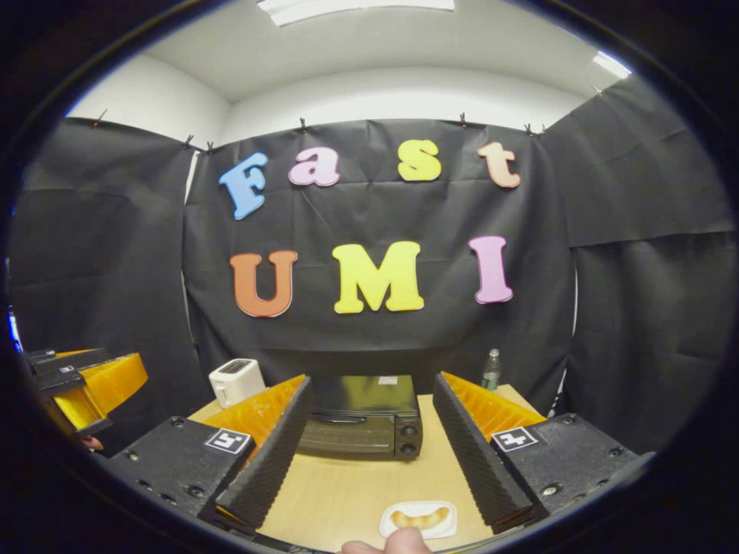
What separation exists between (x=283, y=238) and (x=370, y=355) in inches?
24.98

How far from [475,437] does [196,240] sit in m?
1.126

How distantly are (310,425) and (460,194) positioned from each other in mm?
1074

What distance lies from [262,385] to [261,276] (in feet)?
1.608

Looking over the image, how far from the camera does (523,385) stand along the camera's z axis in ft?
2.856

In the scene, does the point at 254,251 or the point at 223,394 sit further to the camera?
the point at 254,251

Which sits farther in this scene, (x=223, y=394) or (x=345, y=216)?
(x=345, y=216)

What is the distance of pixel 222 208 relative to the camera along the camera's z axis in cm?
91.7

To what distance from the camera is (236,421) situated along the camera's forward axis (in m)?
0.079

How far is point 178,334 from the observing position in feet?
2.549

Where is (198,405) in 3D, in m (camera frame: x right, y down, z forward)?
(-0.779, 0.656, 0.771)

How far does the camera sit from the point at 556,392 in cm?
85.5

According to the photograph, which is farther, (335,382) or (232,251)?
(232,251)

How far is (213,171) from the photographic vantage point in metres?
0.889

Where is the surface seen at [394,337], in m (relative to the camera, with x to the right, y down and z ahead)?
(0.096, 0.262, 0.913)

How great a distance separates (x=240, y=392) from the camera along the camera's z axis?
0.622m

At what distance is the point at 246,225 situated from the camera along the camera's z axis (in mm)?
947

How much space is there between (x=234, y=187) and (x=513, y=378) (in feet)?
5.200

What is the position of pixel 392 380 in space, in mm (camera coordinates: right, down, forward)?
(63, 311, 600)

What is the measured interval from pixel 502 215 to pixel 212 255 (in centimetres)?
125.3

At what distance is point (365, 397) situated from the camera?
509 millimetres
